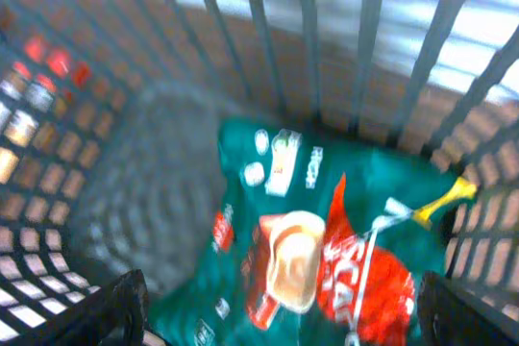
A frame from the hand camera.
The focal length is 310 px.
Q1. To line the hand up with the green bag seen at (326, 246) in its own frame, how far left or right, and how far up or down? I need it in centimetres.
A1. Right 3 cm, then down 8 cm.

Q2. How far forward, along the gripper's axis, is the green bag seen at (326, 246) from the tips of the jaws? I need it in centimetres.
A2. 12 cm.

